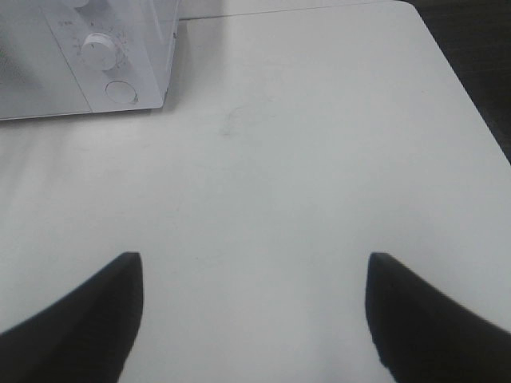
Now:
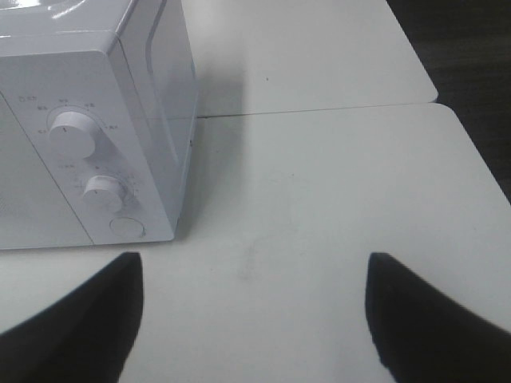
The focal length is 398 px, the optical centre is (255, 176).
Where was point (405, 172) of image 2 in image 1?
[368, 56]
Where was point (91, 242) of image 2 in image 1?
[90, 109]
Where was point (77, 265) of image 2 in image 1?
[79, 131]
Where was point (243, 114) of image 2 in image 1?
[224, 15]
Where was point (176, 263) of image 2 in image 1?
[166, 127]
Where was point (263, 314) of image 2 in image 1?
[241, 158]
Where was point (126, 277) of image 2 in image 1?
on the gripper
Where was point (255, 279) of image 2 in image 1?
[234, 136]
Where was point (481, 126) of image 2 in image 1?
[458, 62]
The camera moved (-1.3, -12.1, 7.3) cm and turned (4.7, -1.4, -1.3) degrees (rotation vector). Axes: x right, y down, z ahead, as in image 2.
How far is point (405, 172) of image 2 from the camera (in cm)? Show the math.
In image 1: (368, 56)
Lens distortion: small
With the camera's turn undone = (368, 56) rotated by (-4.7, 1.4, 1.3) degrees = (378, 93)
Disparity in y = 93 − 172 = -79 px
Pixels from centre = 93 − 176 = -83 px
Depth = (focal length × move down − pixels from centre × move ahead) ÷ disparity = (398 × (-12.1) − (-83) × 7.3) ÷ (-79) = (-4815.8 − (-605.9)) ÷ (-79) = -4209.9 ÷ (-79) = 53.3 cm
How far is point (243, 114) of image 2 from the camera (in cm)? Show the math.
In image 1: (224, 15)
Lens distortion: small
With the camera's turn undone = (224, 15) rotated by (-4.7, 1.4, 1.3) degrees = (238, 52)
Disparity in y = 52 − 114 = -62 px
Pixels from centre = 52 − 176 = -124 px
Depth = (focal length × move down − pixels from centre × move ahead) ÷ disparity = (398 × (-12.1) − (-124) × 7.3) ÷ (-62) = (-4815.8 − (-905.2)) ÷ (-62) = -3910.6 ÷ (-62) = 63.1 cm
